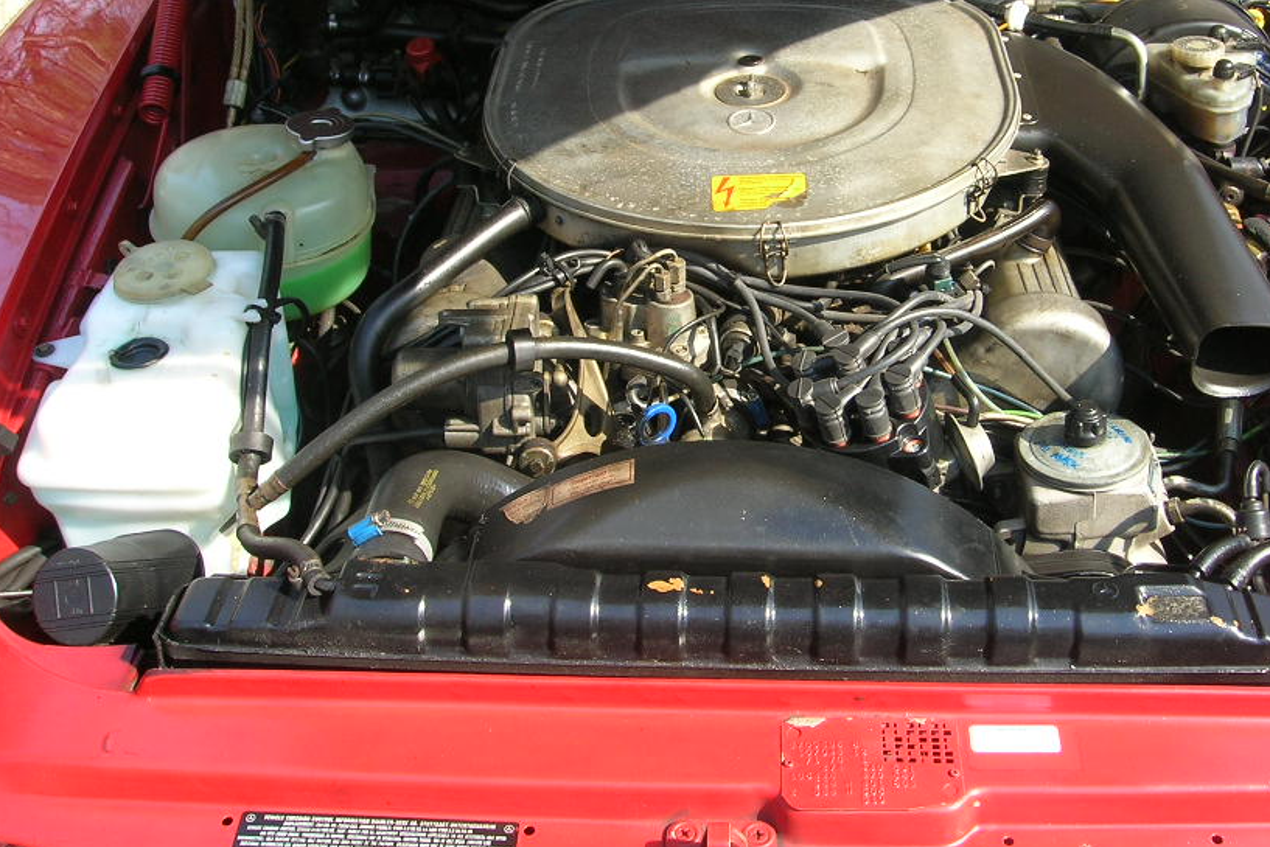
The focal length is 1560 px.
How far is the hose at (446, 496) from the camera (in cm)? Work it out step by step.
Endpoints: (353, 559), (483, 456)
Physical span ≈ 11.1 cm
Apparent span = √((483 - 353)² + (559 - 456)²) = 166 px
Depth = focal length × physical span / apparent span = 1560 × 11.1 / 166 = 104.3 cm
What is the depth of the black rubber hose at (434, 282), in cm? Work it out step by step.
Endpoints: (526, 199), (349, 390)
Physical span ≈ 21.1 cm
Apparent span = √((526 - 349)² + (390 - 199)²) = 260 px
Depth = focal length × physical span / apparent span = 1560 × 21.1 / 260 = 126.6 cm
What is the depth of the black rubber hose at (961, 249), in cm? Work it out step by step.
Endpoints: (877, 285), (1057, 211)
Physical span ≈ 16.2 cm
Apparent span = √((1057 - 877)² + (285 - 211)²) = 195 px
Depth = focal length × physical span / apparent span = 1560 × 16.2 / 195 = 129.6 cm
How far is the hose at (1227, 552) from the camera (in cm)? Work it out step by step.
Endpoints: (1192, 573), (1246, 533)
Physical span ≈ 4.3 cm
Apparent span = √((1246 - 1192)² + (573 - 533)²) = 67 px
Depth = focal length × physical span / apparent span = 1560 × 4.3 / 67 = 100.1 cm
